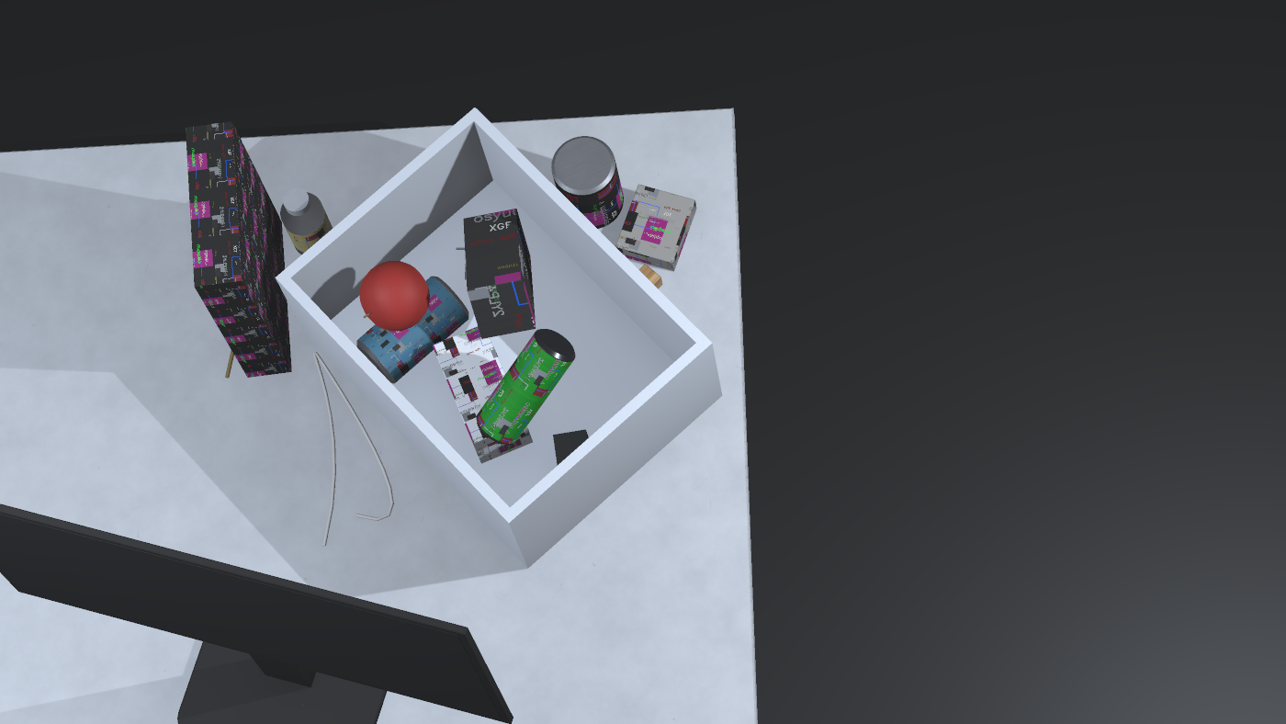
* **depth of the surface at (475, 429):** 3.6 m
* **spatial distance the surface at (460, 201) to the can at (525, 386):** 0.3 m
* **the box at (656, 227) observed depth:** 3.7 m
* **the can at (525, 386) distance from viewpoint:** 3.6 m
